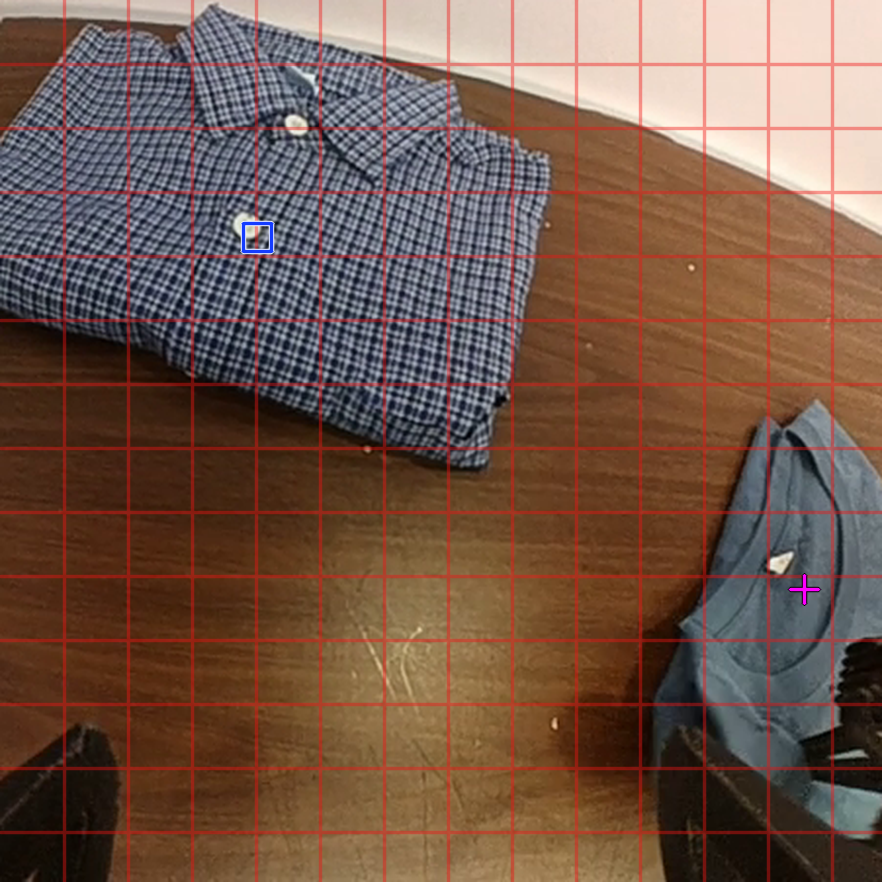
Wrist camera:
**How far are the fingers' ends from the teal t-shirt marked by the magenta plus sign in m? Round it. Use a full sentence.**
The distance from the fingertips to the teal t-shirt marked by the magenta plus sign is 0.33m.

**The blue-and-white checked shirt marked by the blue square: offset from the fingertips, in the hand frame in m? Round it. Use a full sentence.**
In gripper coordinates, the offset from the fingertips to the blue-and-white checked shirt marked by the blue square is 0.06m to the left, 0.05m up and 0.23m forward.

